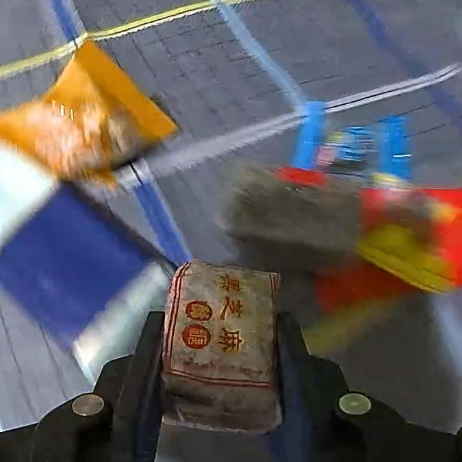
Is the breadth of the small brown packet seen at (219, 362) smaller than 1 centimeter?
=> no
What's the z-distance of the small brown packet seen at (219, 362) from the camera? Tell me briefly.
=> Around 9.9 centimeters.
